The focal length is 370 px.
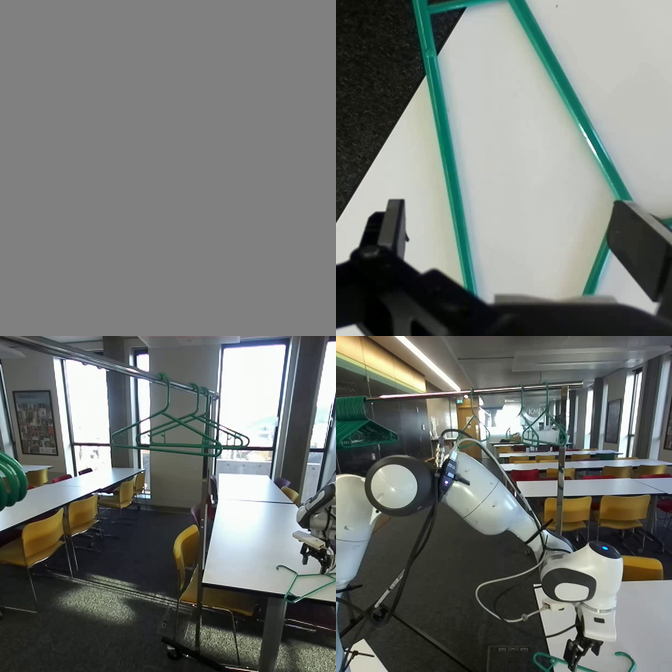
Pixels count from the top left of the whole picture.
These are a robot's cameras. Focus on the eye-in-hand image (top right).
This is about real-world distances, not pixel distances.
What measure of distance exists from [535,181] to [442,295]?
7.43 inches

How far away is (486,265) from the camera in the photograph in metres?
0.286

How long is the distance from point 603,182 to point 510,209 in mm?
67

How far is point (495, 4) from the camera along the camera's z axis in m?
0.236

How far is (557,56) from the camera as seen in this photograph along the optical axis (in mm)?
252

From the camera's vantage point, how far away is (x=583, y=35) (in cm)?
25.2

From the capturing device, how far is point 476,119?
0.835 feet

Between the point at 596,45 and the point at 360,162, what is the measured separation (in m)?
0.856

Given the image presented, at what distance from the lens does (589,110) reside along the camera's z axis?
0.266m

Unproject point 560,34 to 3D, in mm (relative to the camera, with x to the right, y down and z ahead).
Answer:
(34, -85, 249)

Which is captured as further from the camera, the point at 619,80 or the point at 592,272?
the point at 592,272

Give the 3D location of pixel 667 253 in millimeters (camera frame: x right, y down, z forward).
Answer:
(51, 27, 132)

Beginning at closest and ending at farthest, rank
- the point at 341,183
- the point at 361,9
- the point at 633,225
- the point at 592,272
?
the point at 633,225, the point at 592,272, the point at 361,9, the point at 341,183

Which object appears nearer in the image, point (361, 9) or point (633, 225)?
point (633, 225)

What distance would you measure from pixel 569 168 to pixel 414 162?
0.356ft

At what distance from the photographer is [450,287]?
0.093 m

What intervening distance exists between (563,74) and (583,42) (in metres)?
0.023

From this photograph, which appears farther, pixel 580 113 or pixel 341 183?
pixel 341 183

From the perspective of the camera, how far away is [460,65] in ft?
0.796

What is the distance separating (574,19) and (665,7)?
5.6cm

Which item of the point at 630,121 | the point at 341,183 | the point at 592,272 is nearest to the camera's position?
the point at 630,121

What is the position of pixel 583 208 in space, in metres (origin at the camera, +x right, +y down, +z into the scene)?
(0.055, 0.029, 0.285)

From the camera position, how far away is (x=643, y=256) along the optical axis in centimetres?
14.8
